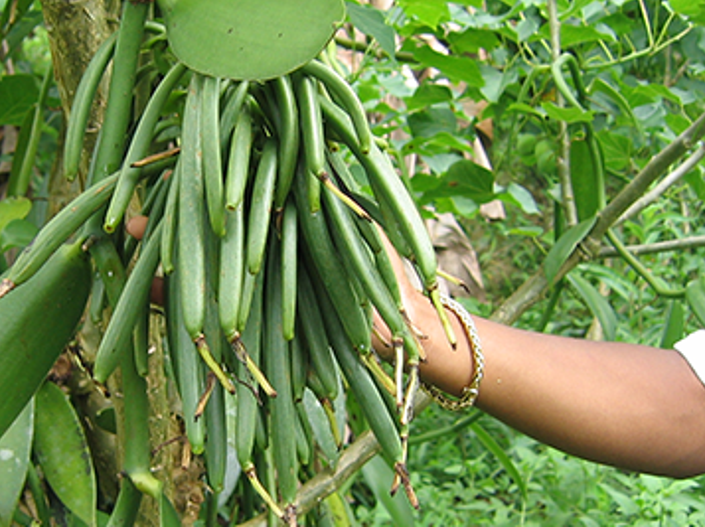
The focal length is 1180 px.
[request] How long is it, the gold bracelet at column 476, row 362?
[reply] 6.2 cm.
